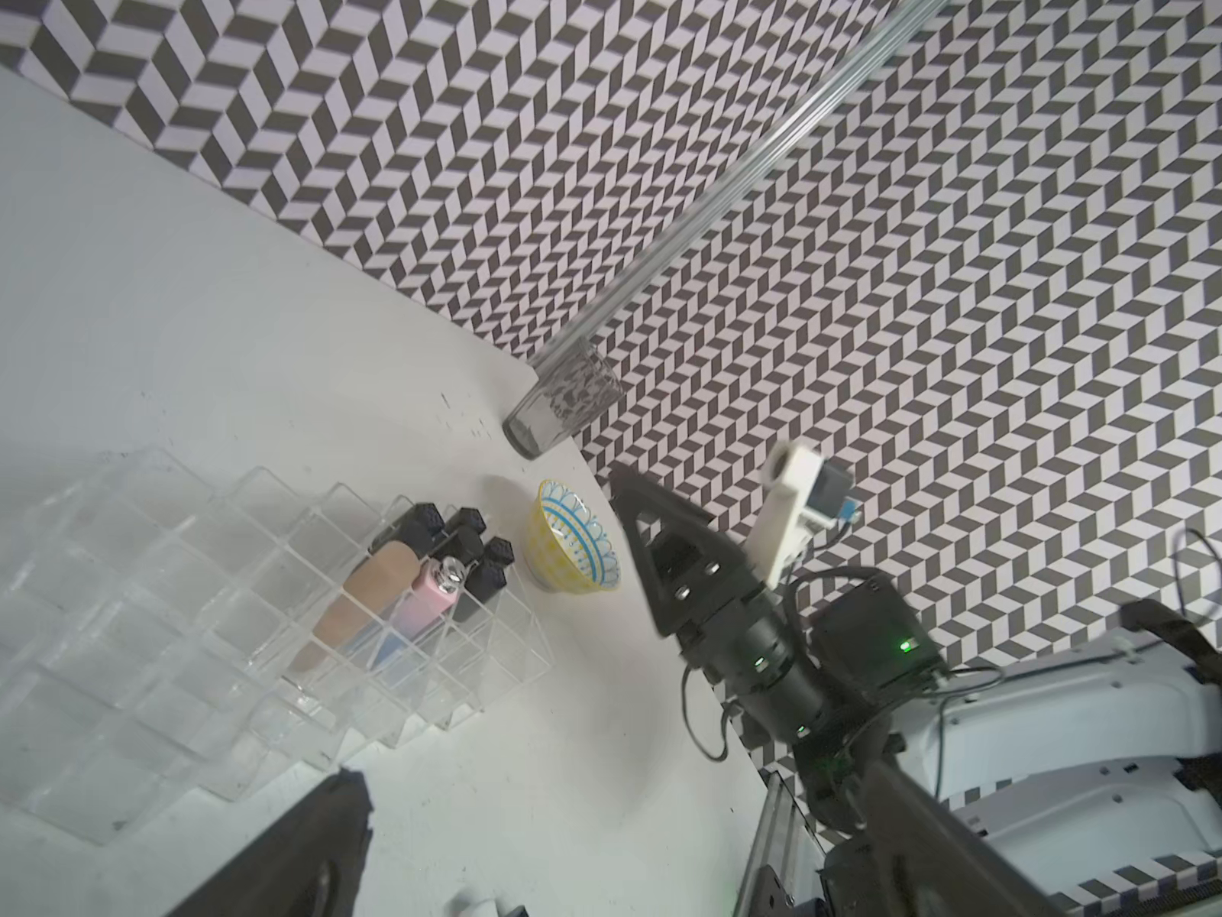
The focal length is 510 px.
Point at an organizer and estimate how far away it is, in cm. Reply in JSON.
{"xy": [98, 663], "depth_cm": 20.3}
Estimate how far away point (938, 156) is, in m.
0.690
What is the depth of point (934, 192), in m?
0.692
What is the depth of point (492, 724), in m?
0.357
